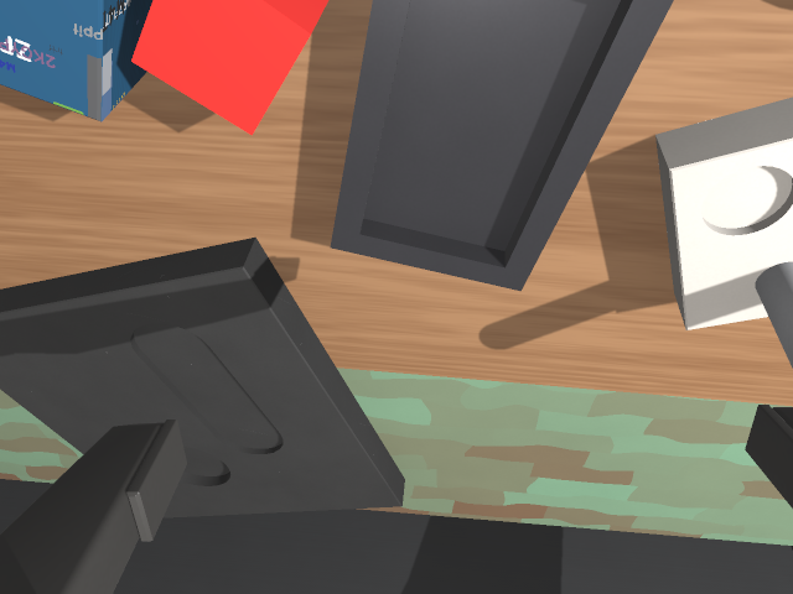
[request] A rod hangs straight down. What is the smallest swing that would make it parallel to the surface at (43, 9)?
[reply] 90°.
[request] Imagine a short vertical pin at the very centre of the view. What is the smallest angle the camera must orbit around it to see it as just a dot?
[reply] 46°.
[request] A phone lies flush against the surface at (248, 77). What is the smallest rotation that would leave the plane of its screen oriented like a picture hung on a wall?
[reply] 90°.
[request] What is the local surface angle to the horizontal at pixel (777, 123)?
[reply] 90°.
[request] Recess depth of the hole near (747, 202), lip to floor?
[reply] 0.3 centimeters.
